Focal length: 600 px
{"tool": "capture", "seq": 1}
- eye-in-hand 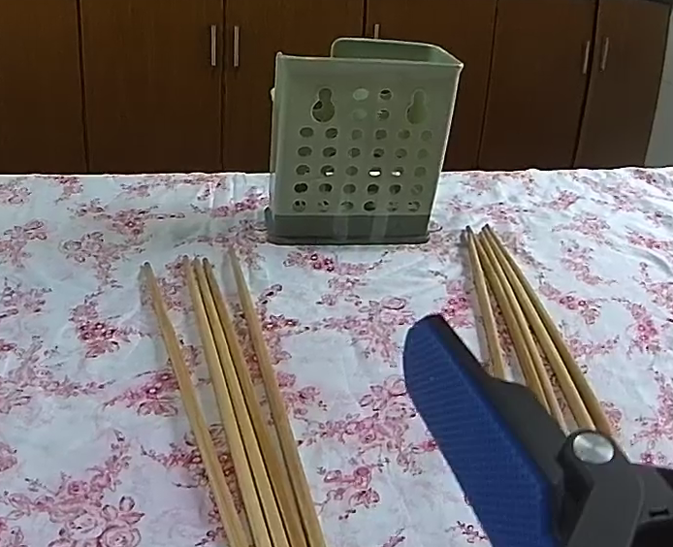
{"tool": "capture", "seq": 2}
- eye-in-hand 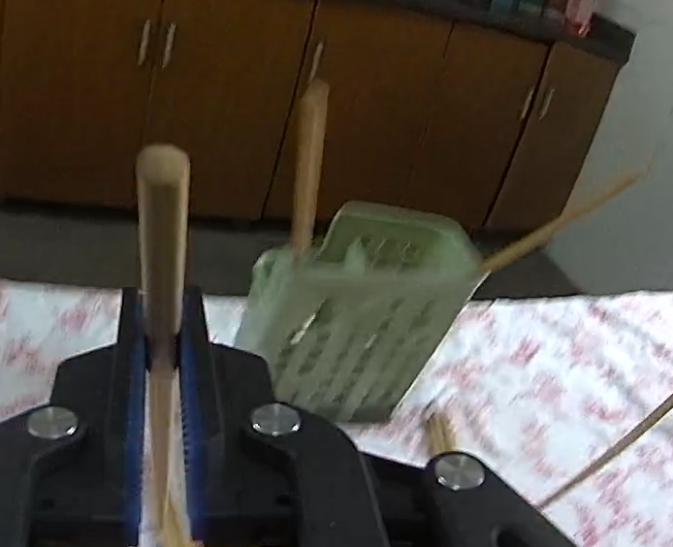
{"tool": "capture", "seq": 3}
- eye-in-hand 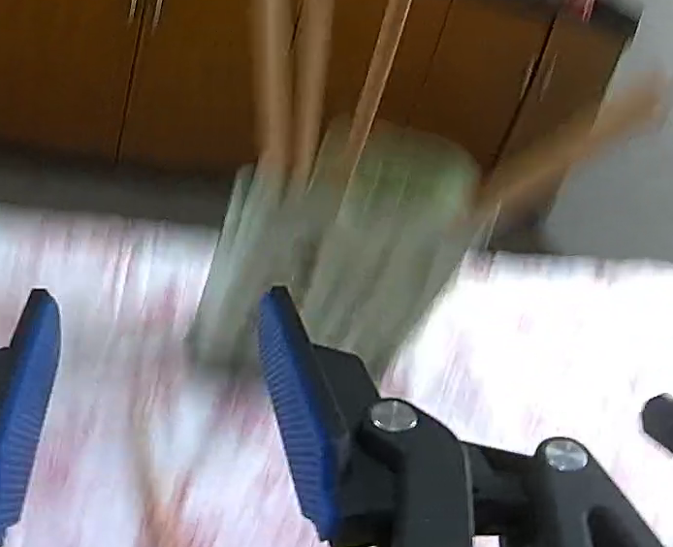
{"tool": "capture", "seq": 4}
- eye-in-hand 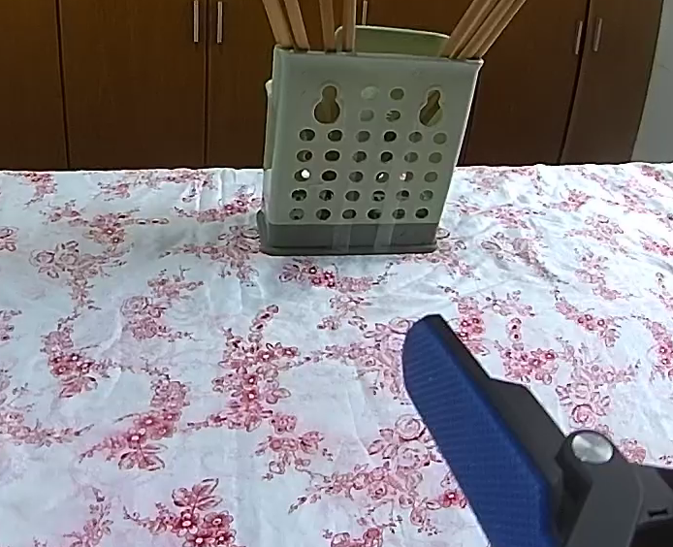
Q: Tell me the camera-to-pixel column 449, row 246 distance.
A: 0.414 metres
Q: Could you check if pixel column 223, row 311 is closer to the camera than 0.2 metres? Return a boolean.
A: false
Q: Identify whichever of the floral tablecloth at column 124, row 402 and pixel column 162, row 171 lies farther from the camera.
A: pixel column 162, row 171
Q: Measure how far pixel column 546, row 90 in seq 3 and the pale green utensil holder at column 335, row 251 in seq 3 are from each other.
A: 1.602 metres
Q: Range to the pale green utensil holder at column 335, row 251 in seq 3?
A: 0.265 metres
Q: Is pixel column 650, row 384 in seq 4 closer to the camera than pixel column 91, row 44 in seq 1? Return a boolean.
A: true
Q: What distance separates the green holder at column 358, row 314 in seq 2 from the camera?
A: 0.328 metres
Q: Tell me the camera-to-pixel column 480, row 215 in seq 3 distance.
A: 0.275 metres
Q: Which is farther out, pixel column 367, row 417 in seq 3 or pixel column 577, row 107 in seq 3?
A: pixel column 577, row 107 in seq 3
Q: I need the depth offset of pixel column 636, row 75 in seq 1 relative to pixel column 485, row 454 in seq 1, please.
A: 1.585 metres
